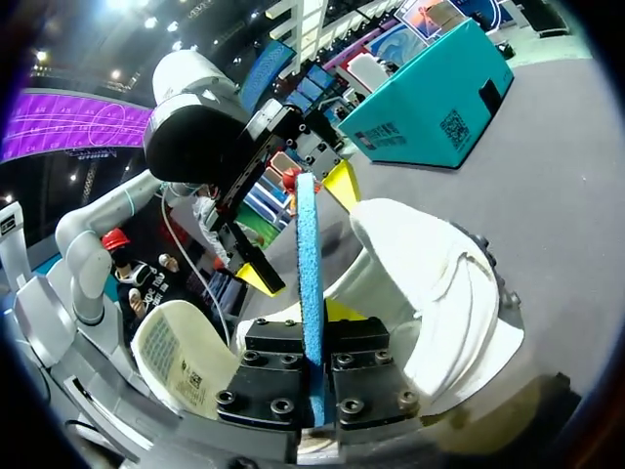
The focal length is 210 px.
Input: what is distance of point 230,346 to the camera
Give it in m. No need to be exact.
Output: 0.44 m
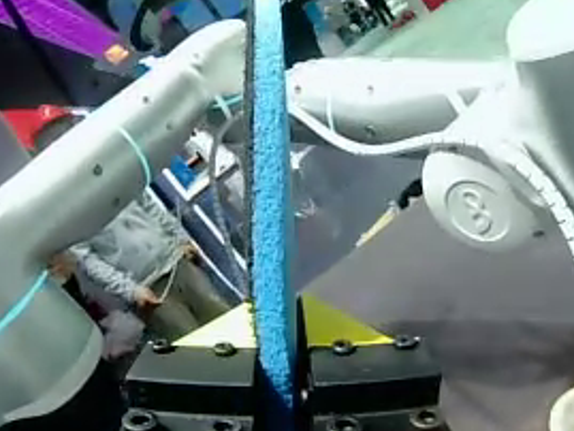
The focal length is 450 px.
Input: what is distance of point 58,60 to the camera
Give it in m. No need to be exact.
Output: 7.22 m
